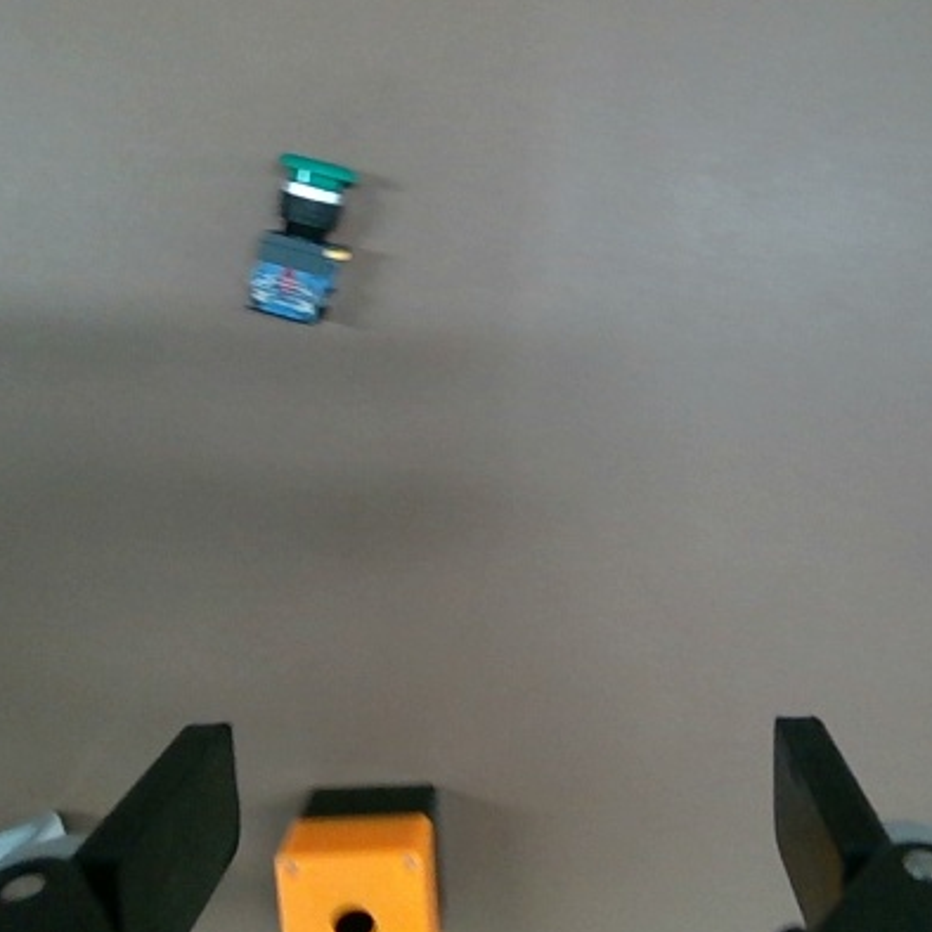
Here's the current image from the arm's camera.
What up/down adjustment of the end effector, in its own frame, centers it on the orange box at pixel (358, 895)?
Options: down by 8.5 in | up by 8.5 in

down by 8.5 in

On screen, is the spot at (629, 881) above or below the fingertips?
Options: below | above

below

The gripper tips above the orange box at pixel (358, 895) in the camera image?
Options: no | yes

yes

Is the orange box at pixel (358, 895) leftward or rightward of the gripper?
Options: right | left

left

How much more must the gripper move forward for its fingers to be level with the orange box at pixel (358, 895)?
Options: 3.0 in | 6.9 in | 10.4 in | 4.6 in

10.4 in

